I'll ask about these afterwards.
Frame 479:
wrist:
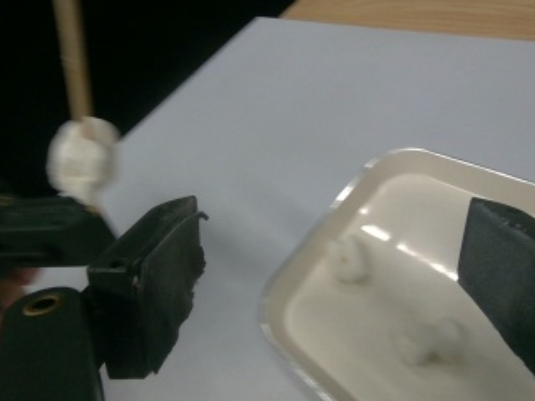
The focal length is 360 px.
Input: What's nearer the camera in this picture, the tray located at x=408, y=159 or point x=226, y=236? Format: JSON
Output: {"result": "tray located at x=408, y=159"}
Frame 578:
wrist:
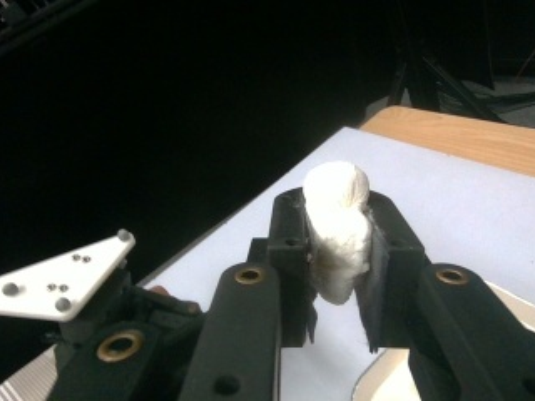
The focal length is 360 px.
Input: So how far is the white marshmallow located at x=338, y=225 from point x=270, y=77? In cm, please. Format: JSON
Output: {"result_cm": 103.0}
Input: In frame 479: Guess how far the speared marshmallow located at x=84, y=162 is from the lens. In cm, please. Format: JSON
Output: {"result_cm": 12.0}
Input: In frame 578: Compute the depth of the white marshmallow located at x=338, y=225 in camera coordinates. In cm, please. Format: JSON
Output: {"result_cm": 8.2}
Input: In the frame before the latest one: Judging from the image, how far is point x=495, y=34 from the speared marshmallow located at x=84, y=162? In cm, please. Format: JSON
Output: {"result_cm": 35.2}
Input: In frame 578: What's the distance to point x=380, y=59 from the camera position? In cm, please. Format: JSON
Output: {"result_cm": 126.6}
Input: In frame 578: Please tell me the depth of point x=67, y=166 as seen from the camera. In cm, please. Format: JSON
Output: {"result_cm": 90.9}
